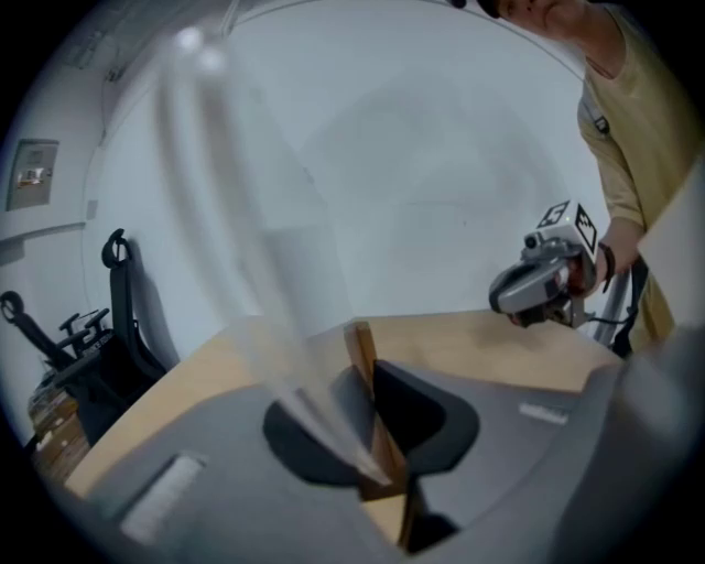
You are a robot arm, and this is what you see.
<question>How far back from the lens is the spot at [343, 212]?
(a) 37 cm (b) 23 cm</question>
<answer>a</answer>
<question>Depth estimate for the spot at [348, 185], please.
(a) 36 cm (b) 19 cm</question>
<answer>a</answer>
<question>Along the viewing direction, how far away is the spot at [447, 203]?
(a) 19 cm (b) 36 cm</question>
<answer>b</answer>
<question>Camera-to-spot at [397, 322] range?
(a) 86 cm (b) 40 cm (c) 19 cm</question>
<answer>b</answer>
